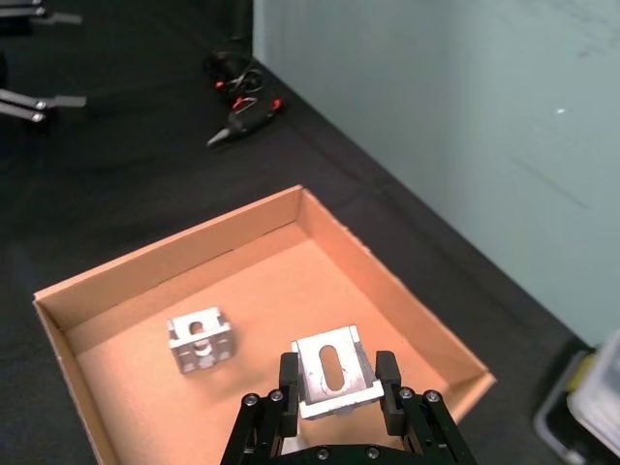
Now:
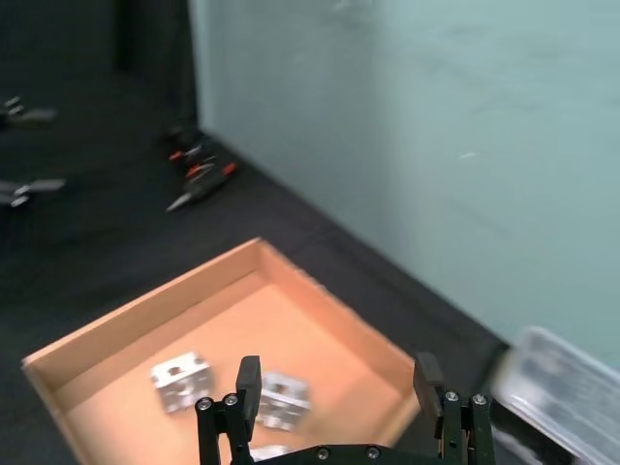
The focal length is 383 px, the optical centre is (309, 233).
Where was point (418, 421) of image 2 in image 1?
[464, 419]
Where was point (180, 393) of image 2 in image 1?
[199, 353]
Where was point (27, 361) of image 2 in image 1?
[37, 297]
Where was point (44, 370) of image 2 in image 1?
[54, 309]
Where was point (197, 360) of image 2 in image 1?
[220, 318]
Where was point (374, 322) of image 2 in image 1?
[424, 296]
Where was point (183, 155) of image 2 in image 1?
[227, 83]
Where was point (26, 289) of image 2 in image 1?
[49, 216]
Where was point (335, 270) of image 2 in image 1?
[385, 231]
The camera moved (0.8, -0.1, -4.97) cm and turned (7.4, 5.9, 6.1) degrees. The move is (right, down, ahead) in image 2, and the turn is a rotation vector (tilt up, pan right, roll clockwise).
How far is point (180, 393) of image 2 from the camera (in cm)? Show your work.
Same point in image 1: (199, 353)
Lens distortion: small
Corrected for the turn = (199, 353) rotated by (-7.4, -5.9, -6.1) degrees = (165, 430)
Shift in y = 430 - 393 = 37 px
Pixels from centre = 430 - 233 = 197 px
Depth = (focal length * move down - pixels from centre * move ahead) / shift = (383 * (-0.1) - 197 * (-4.97)) / 37 = (-38.3 - (-979.09)) / 37 = 940.79 / 37 = 25.4 cm
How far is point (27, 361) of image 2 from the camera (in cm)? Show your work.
Same point in image 1: (37, 297)
Lens distortion: small
Corrected for the turn = (37, 297) rotated by (-7.4, -5.9, -6.1) degrees = (-27, 392)
Shift in x = -27 - 27 = -54 px
Pixels from centre = -27 - 309 = -336 px
Depth = (focal length * move right - pixels from centre * move ahead) / shift = (383 * 0.8 - (-336) * (-4.97)) / (-54) = (306.4 - 1669.92) / (-54) = -1363.52 / (-54) = 25.3 cm
